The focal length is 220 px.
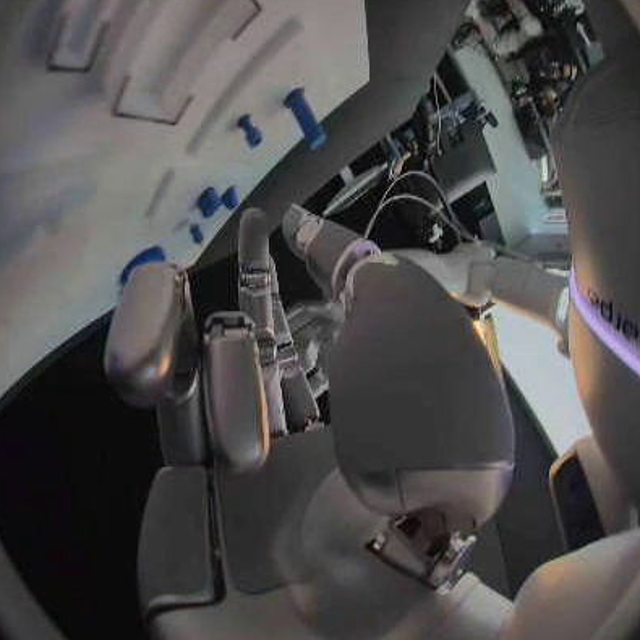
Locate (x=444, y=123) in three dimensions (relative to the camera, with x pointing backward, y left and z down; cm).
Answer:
(-113.4, -88.0, -109.5)

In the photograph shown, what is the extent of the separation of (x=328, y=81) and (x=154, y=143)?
166 mm

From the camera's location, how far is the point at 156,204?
0.151 m

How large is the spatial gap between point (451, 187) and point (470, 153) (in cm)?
25.5

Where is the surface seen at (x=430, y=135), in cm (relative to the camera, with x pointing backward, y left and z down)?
(-57.6, -37.4, -49.7)

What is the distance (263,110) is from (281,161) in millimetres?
148

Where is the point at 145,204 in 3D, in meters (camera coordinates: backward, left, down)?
(-0.138, 0.148, -0.074)

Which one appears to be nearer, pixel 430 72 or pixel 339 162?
pixel 430 72

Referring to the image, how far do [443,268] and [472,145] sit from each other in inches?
55.76

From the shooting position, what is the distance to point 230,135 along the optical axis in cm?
14.7

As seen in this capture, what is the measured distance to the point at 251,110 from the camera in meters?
0.137

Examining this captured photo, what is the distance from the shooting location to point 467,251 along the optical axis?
0.417 meters

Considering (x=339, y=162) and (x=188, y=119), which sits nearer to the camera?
(x=188, y=119)

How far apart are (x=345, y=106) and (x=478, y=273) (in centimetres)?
39.3

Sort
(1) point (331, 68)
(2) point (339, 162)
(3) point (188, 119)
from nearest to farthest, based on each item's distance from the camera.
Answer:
(3) point (188, 119) → (1) point (331, 68) → (2) point (339, 162)

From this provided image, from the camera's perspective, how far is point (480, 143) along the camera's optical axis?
1.066m

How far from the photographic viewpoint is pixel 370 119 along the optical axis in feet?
1.150

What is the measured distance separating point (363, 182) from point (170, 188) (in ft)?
5.667

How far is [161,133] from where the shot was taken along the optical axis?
0.319ft

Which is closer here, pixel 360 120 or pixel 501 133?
pixel 360 120

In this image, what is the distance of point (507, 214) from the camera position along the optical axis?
213.9cm

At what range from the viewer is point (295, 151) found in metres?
0.291

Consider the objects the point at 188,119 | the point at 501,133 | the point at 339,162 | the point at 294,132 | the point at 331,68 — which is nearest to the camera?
the point at 188,119
